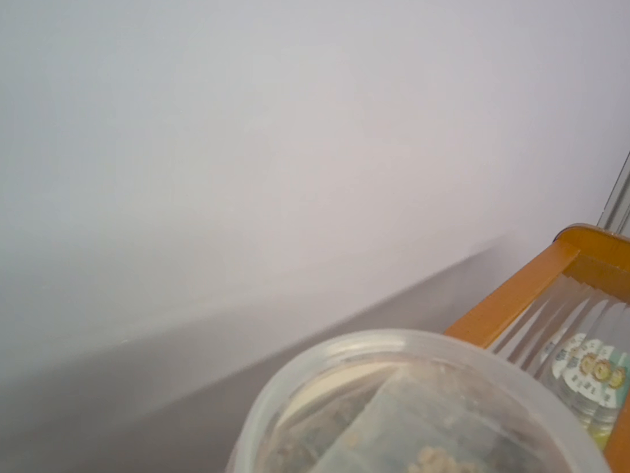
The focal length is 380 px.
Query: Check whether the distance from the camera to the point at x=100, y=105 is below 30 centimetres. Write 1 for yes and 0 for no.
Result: 1
